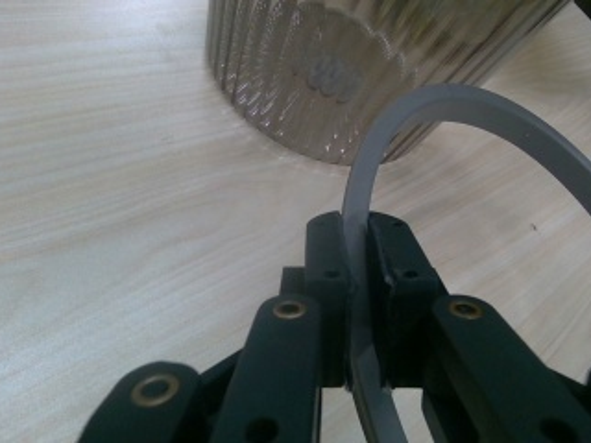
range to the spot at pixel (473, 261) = 258mm
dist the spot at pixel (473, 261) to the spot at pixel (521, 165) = 121mm
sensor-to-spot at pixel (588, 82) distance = 440mm
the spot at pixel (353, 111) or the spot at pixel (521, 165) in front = the spot at pixel (353, 111)
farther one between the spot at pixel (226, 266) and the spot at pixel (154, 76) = the spot at pixel (154, 76)
